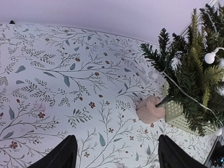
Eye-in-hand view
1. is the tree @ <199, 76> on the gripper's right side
Yep.
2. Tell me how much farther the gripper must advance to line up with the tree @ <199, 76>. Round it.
4 in.
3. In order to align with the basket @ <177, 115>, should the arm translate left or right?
Right.
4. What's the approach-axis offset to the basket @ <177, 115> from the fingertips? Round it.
9 in.
